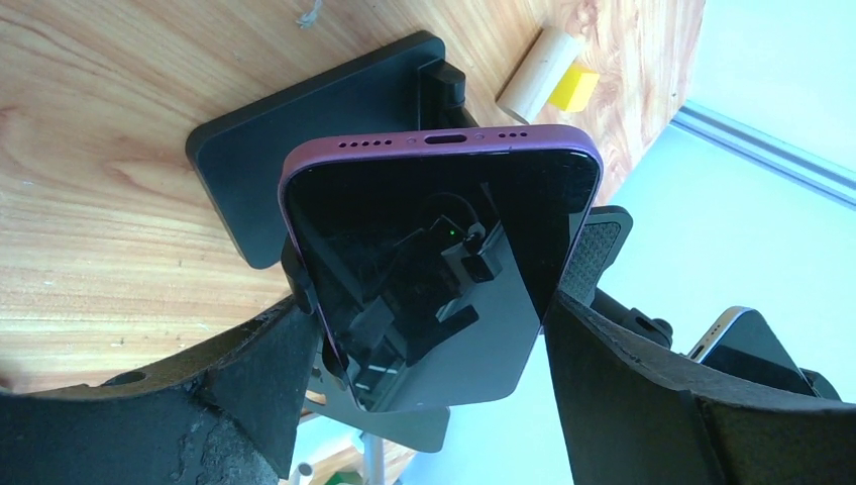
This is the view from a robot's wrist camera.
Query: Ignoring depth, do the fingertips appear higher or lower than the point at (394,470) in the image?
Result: In the image, the fingertips appear higher than the point at (394,470).
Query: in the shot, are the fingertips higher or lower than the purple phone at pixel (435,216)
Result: The fingertips are lower in the shot.
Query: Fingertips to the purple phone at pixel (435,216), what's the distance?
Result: Distance is 5.4 cm.
